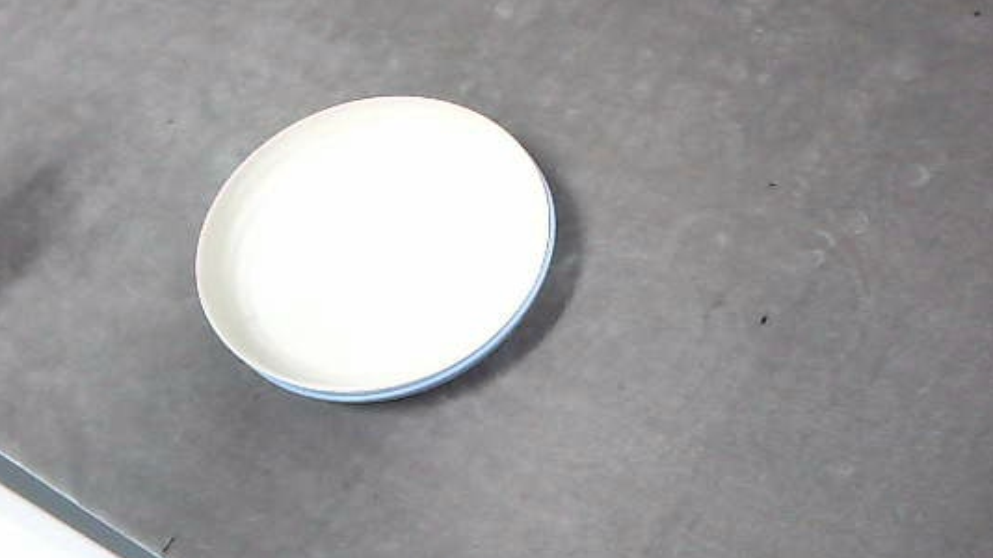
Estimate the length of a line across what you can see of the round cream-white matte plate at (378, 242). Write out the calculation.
Real span ≈ 19.6 cm
Edge pixels: (255, 367), (497, 125)
Apparent span = √((497 - 255)² + (367 - 125)²) = 342 px
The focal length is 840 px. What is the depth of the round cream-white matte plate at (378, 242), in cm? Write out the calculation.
Distance = focal length × real span / apparent span = 840 × 19.6 / 342 = 48.1 cm
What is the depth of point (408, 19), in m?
0.594
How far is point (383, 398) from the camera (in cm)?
43.5
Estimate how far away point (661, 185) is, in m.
0.478
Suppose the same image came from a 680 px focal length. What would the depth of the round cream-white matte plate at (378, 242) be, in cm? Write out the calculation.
Distance = focal length × real span / apparent span = 680 × 19.6 / 342 = 39.0 cm
